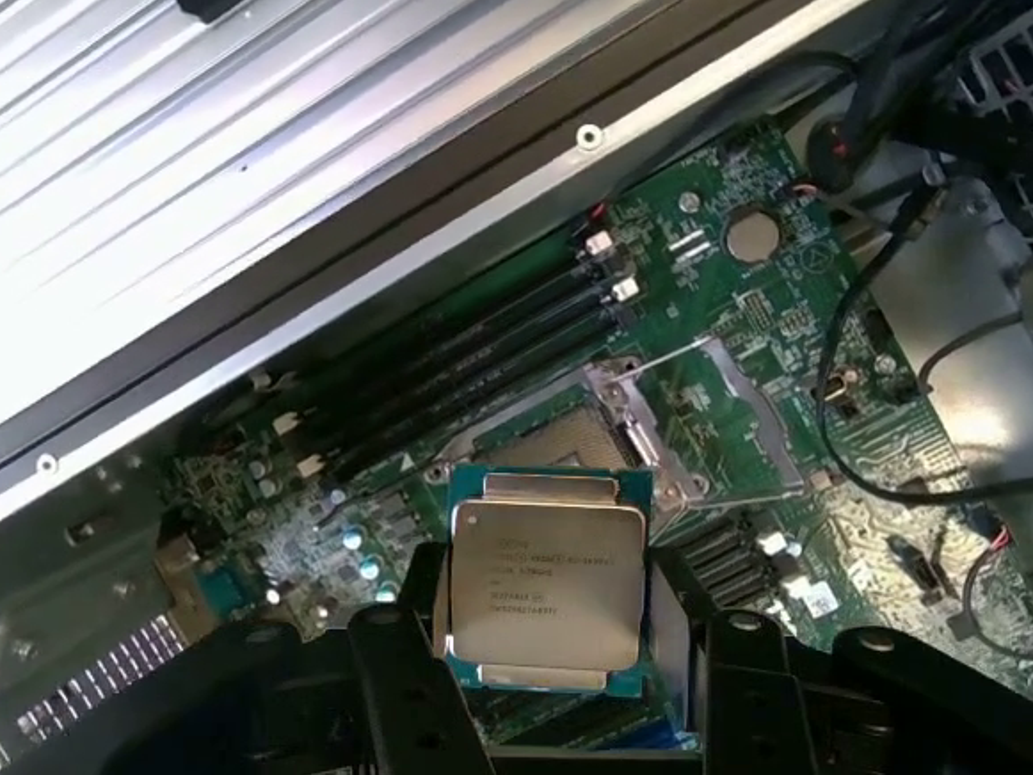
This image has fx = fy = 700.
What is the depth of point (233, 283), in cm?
14.5
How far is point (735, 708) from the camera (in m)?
0.079
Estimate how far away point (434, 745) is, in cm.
7.3
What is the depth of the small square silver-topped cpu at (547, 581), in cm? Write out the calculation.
Actual span ~ 3.4 cm
Edges: (543, 668), (552, 494)
Apparent span = sqrt((552 - 543)**2 + (668 - 494)**2) = 174 px
Depth = focal length * actual span / apparent span = 700 * 3.4 / 174 = 13.7 cm
